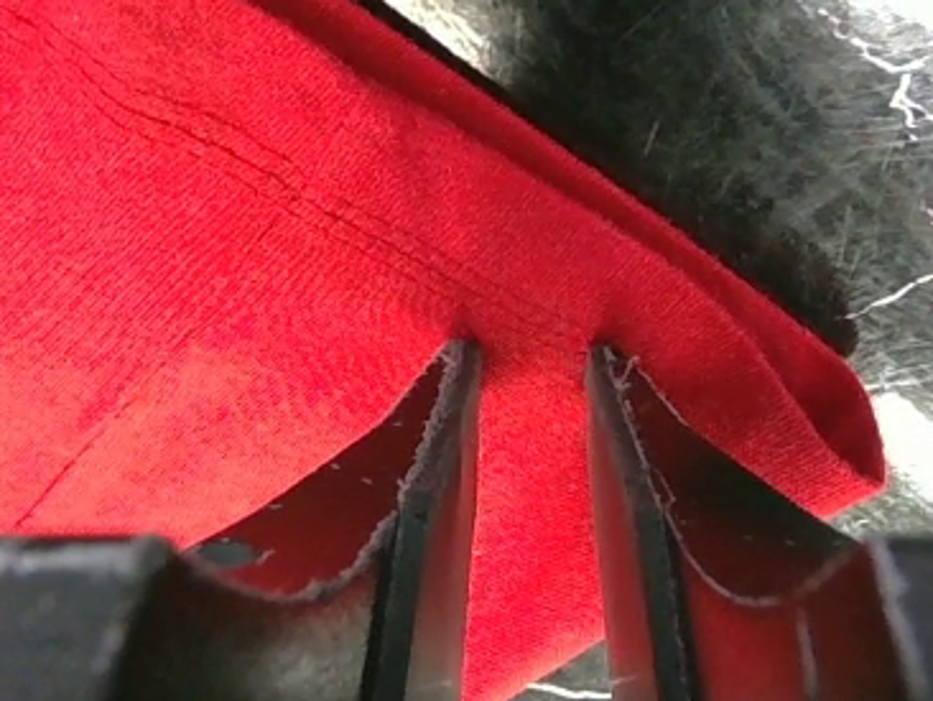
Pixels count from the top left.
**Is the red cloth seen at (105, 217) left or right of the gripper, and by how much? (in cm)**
6.1 centimeters to the left

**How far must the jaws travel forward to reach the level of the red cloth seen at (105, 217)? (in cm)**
1.3 centimeters

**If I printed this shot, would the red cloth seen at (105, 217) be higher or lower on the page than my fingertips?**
higher

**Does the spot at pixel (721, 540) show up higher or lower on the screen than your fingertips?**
lower

